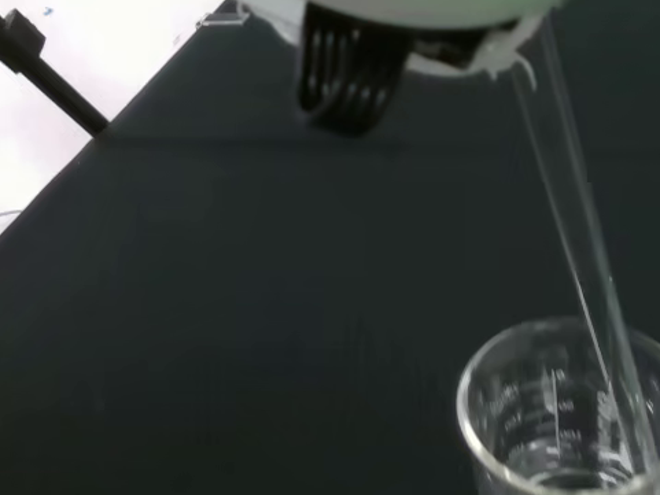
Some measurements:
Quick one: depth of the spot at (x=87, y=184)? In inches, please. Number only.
22.7
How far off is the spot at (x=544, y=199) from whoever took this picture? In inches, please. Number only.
18.4
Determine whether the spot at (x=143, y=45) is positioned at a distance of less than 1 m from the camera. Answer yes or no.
no
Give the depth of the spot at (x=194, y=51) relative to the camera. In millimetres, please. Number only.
698
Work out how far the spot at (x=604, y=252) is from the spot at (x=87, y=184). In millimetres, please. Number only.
343
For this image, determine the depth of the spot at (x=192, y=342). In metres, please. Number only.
0.439
